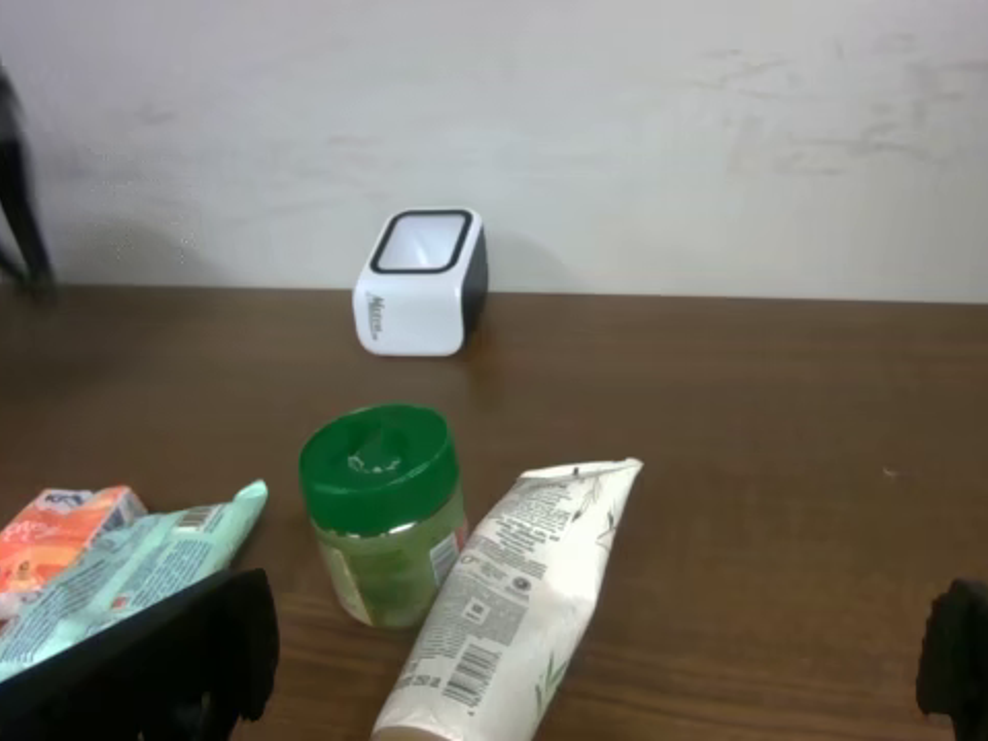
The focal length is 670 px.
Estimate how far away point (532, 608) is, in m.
0.280
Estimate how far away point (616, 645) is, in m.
0.294
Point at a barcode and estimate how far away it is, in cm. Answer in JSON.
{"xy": [468, 682], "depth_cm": 23.0}
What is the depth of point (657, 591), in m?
0.320
